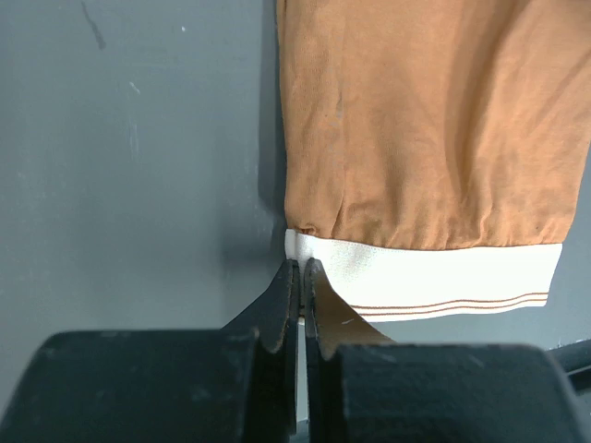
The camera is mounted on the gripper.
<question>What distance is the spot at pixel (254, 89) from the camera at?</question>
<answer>Somewhere near 138 mm.</answer>
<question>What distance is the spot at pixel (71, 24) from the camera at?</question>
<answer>Somewhere near 114 mm.</answer>
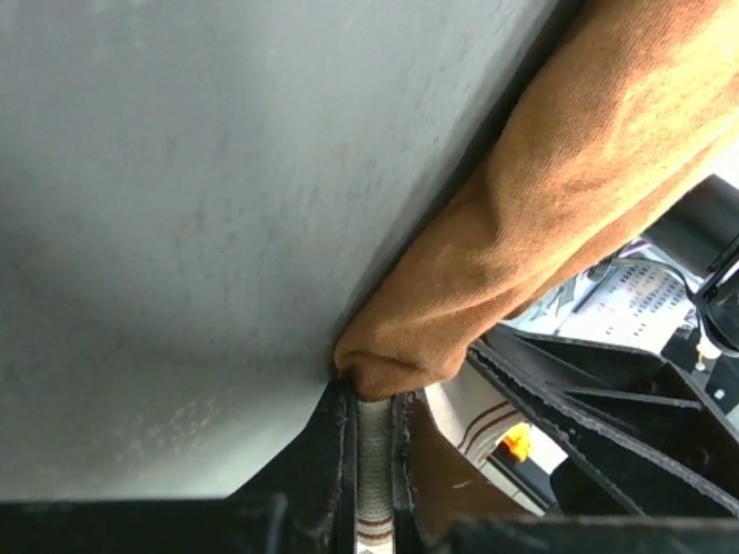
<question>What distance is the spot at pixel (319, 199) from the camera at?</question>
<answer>Somewhere near 84 mm.</answer>
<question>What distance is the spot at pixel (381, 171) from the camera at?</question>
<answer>Somewhere near 93 mm.</answer>
